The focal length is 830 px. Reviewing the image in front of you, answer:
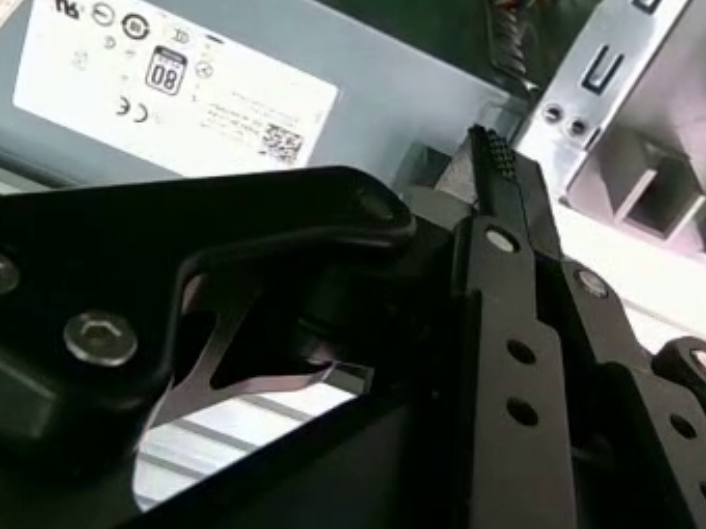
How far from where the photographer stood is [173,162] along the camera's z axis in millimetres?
230

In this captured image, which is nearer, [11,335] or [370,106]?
[11,335]

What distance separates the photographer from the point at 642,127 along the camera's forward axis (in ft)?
1.203

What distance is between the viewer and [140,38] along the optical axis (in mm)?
211

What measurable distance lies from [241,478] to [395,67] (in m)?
0.150

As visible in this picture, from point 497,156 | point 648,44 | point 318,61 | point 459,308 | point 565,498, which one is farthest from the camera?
point 318,61

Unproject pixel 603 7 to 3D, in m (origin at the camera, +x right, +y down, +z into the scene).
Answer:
(0.056, -0.058, 0.179)

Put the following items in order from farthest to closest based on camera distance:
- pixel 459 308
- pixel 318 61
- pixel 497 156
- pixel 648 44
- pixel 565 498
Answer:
pixel 318 61
pixel 648 44
pixel 497 156
pixel 459 308
pixel 565 498

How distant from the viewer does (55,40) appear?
0.702 feet

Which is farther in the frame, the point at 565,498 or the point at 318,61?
the point at 318,61

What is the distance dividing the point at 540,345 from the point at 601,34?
11.1 centimetres

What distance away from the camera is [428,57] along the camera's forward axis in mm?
204

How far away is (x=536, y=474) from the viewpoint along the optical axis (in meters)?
0.077

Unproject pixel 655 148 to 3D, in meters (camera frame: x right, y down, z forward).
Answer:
(0.138, -0.053, 0.364)

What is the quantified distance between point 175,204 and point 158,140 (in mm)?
130

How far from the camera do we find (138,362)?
79 millimetres

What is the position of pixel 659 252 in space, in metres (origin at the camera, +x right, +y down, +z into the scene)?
(0.157, -0.006, 0.410)

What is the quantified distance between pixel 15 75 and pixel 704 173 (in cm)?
29.8

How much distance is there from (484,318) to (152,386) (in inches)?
1.59

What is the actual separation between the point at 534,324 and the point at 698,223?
1.069ft

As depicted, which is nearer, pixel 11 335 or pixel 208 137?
pixel 11 335

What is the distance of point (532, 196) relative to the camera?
0.489 feet

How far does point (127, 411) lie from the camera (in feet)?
0.248
